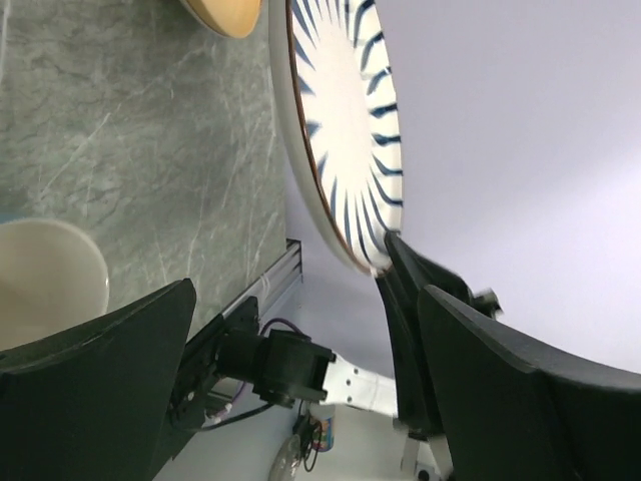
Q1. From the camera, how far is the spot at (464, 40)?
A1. 0.552m

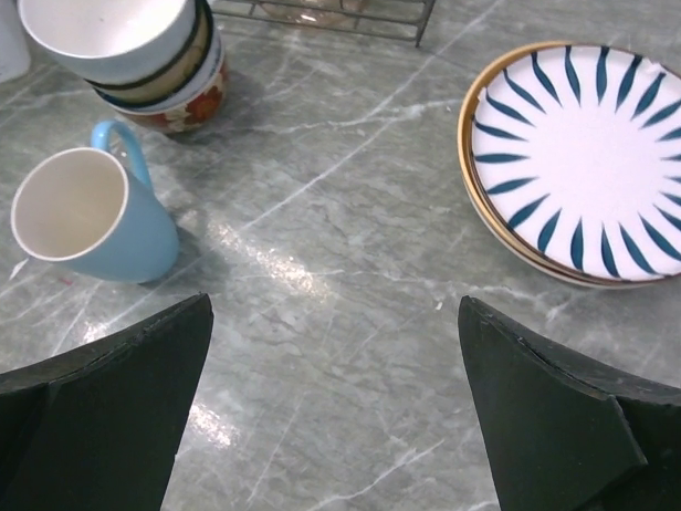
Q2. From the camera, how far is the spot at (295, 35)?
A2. 0.446m

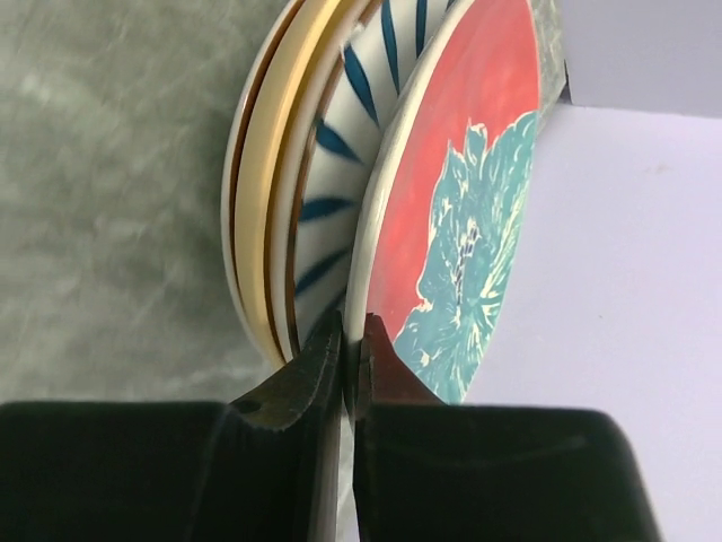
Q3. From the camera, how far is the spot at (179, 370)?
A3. 0.190m

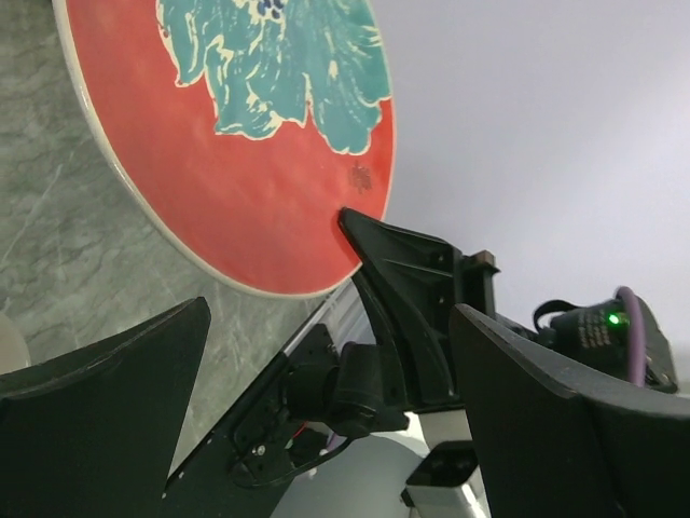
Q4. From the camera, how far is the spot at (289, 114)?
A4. 0.222m

